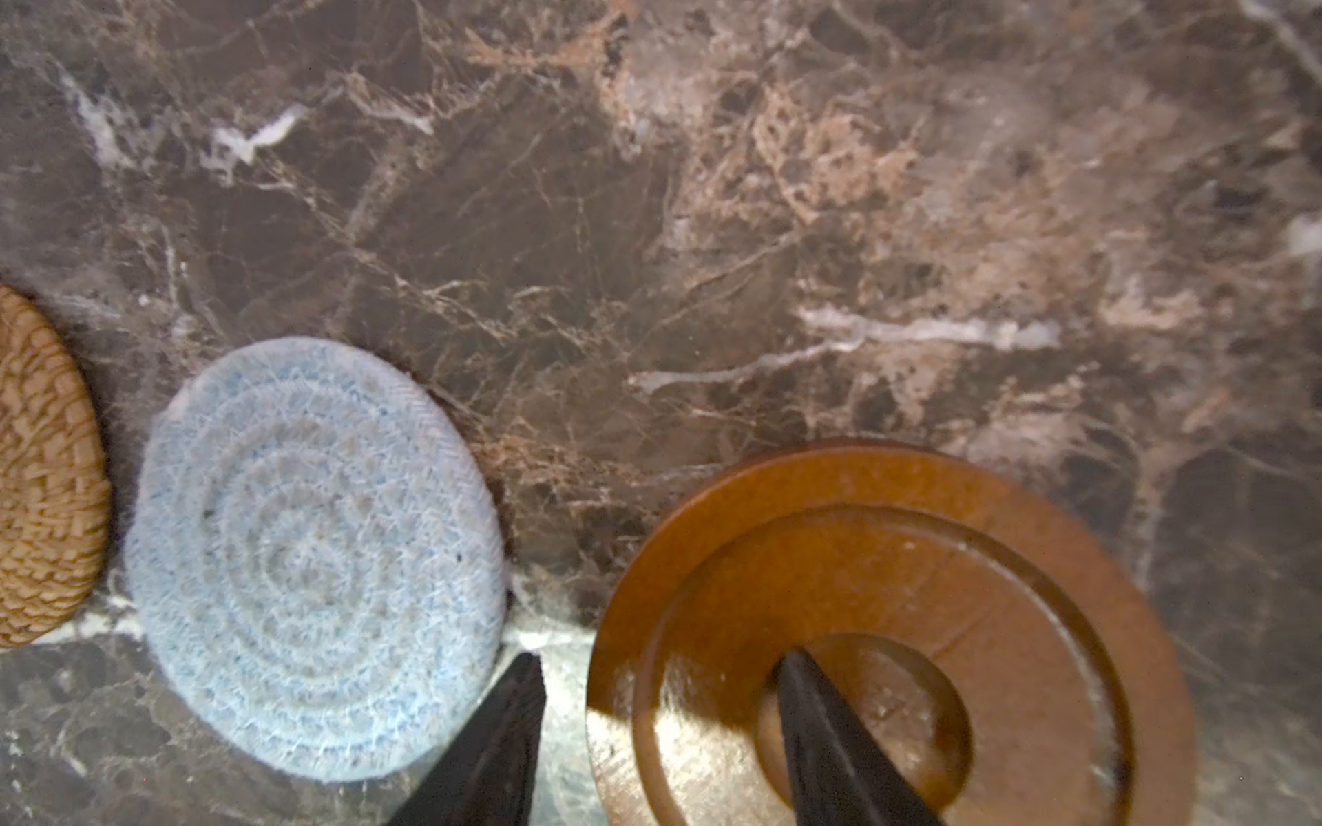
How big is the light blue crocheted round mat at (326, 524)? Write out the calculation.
True size ≈ 10.7 cm
Endpoints: (271, 767), (366, 353)
Size in pixels = √((366 - 271)² + (767 - 353)²) = 425 px
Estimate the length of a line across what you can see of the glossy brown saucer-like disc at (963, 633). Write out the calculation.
True size ≈ 9.8 cm
Endpoints: (597, 633), (1165, 633)
Size in pixels = 1165 - 597 = 568 px
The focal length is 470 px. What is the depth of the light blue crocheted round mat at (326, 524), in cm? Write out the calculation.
Depth = focal length · true size / size in pixels = 470 · 10.7 / 425 = 11.8 cm
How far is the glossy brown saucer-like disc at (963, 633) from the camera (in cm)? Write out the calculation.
Depth = focal length · true size / size in pixels = 470 · 9.8 / 568 = 8.1 cm
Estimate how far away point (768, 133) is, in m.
0.092
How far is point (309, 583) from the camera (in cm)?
11.5
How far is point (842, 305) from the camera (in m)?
0.093
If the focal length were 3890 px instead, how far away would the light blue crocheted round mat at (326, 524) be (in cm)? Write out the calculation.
Depth = focal length · true size / size in pixels = 3890 · 10.7 / 425 = 97.9 cm
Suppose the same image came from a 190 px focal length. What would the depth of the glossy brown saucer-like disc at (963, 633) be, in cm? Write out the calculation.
Depth = focal length · true size / size in pixels = 190 · 9.8 / 568 = 3.3 cm
